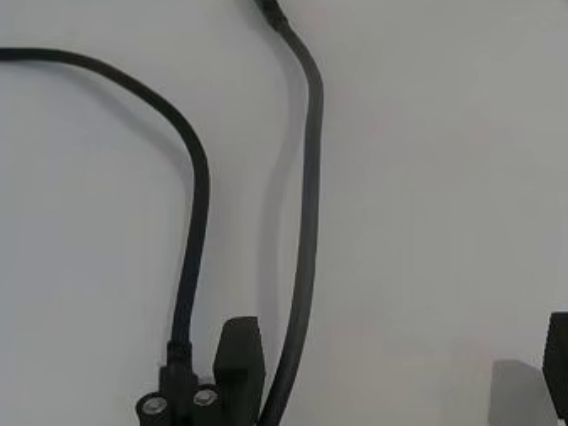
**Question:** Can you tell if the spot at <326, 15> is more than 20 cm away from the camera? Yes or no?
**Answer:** Yes.

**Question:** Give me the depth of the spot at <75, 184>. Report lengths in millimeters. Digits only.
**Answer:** 243

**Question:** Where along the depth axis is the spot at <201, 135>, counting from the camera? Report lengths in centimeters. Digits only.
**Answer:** 24.6

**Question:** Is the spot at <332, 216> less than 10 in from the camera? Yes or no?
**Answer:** Yes.

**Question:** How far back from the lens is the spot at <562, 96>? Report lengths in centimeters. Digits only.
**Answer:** 22.6

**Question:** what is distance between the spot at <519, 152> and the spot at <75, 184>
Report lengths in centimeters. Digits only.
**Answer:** 15.3

